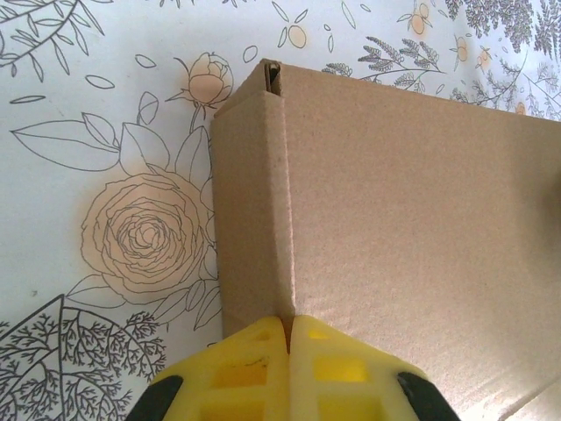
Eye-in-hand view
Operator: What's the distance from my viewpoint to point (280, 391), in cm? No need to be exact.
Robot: 6 cm
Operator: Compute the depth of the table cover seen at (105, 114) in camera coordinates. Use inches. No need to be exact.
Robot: 4 in
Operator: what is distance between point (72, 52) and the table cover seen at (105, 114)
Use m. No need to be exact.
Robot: 0.02 m
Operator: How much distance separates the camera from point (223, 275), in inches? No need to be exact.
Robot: 5 in
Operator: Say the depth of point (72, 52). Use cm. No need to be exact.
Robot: 10 cm
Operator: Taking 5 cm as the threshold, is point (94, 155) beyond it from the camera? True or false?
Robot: True
